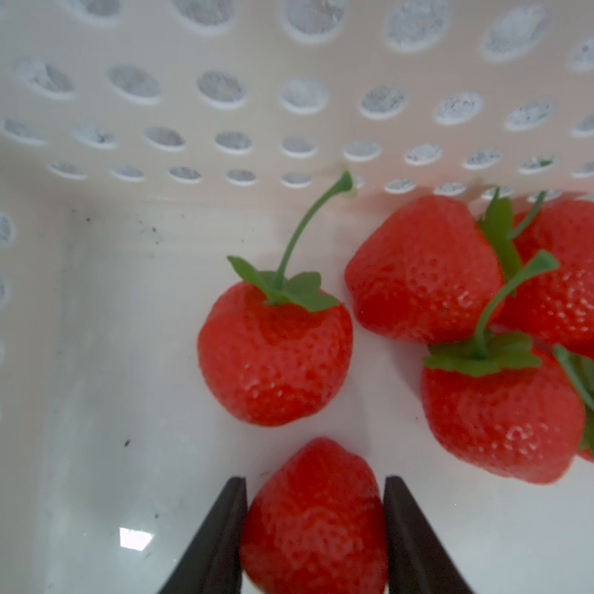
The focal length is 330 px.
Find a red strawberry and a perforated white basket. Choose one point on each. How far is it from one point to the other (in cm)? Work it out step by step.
Red strawberry: at (422, 273), depth ≈ 8.4 cm
Perforated white basket: at (82, 147), depth ≈ 7.7 cm
Offset across the image ≈ 8.5 cm
Depth offset = 8.4 - 7.7 = 0.7 cm
Total distance = sqrt(offset across the image^2 + depth offset^2) = sqrt(8.5^2 + 0.7^2) = 8.5 cm
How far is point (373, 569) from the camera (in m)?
0.079
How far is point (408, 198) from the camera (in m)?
0.100
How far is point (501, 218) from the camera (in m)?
0.086
